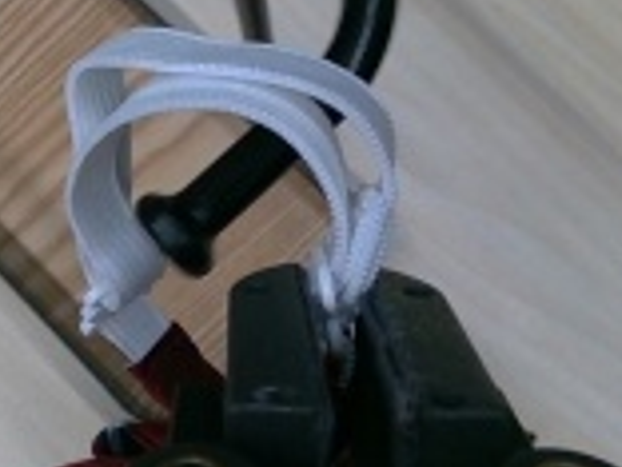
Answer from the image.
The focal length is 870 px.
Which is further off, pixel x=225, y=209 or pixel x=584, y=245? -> Pixel x=584, y=245
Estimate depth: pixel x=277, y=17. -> About 32.4 cm
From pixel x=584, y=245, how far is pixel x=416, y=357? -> About 24.4 cm
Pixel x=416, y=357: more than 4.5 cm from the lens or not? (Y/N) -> Y
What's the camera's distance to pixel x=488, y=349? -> About 30.4 cm
